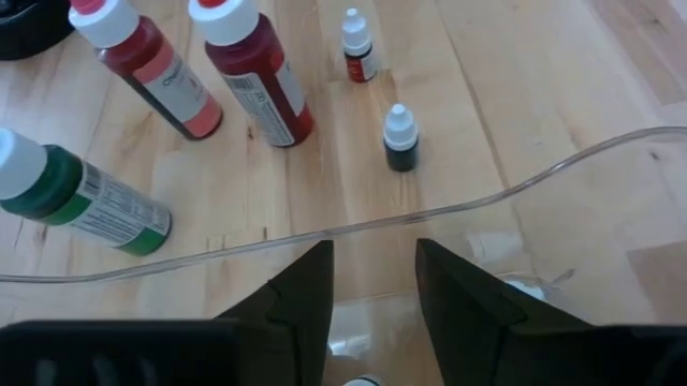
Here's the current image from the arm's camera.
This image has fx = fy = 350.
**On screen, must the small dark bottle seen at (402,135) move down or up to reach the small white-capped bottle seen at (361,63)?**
up

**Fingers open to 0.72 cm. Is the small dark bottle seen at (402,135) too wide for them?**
yes

